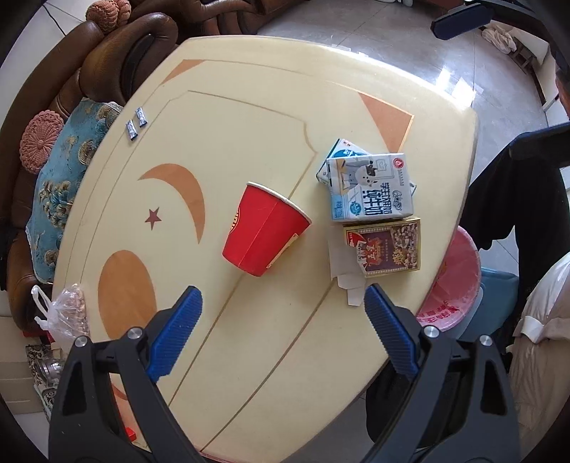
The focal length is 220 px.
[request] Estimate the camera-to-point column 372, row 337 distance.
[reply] 0.229 m
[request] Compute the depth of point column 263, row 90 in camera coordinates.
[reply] 0.322 m
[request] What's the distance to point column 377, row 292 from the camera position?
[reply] 0.099 m
